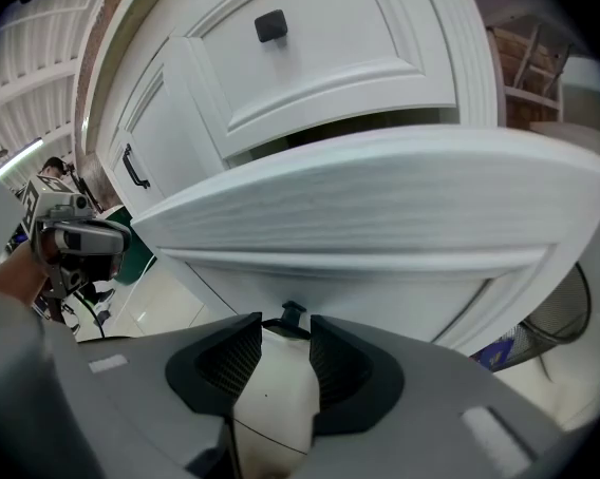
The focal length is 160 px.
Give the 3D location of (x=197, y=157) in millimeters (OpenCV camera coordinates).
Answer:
(-168, -136, 216)

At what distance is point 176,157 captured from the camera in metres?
0.226

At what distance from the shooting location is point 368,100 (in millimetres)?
118

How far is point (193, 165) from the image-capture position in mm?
228

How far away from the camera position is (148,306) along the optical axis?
640mm

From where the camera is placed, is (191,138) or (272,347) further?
(272,347)

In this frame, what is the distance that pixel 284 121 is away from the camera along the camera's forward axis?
15.3 cm

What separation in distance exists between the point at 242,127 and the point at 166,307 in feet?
2.875

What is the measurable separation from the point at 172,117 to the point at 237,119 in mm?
135

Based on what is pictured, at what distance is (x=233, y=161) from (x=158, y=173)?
0.223 meters

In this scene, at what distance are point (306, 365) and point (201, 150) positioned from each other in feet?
1.629

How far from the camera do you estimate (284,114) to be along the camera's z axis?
0.148 metres

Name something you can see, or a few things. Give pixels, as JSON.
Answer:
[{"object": "small black drawer knob", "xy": [294, 313]}]

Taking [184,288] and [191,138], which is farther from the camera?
[184,288]

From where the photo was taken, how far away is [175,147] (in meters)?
0.211

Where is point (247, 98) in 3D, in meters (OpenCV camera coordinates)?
(-0.058, -0.165, 0.144)

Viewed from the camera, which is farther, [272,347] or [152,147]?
[272,347]

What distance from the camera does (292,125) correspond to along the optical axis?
0.506 ft
